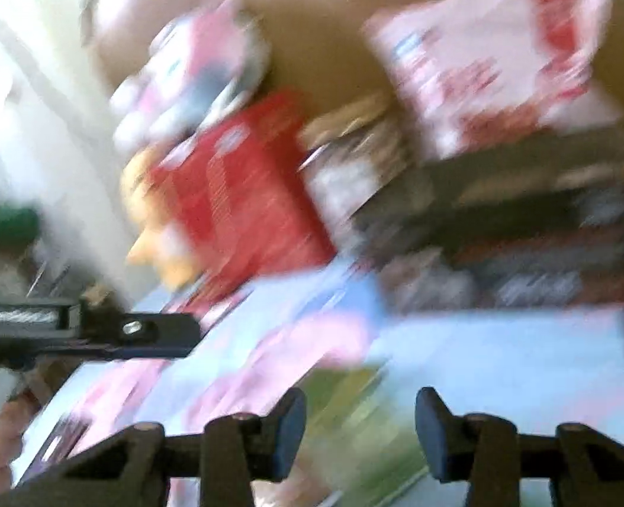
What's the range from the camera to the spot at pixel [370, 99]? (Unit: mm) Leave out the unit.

401

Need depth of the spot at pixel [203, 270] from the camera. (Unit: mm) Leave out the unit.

621

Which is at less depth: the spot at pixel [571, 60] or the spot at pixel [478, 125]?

spot at pixel [571, 60]

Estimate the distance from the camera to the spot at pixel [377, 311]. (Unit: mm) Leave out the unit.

366

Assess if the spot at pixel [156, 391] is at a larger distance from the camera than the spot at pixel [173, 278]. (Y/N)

N

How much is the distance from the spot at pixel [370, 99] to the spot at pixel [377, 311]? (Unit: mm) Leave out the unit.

200

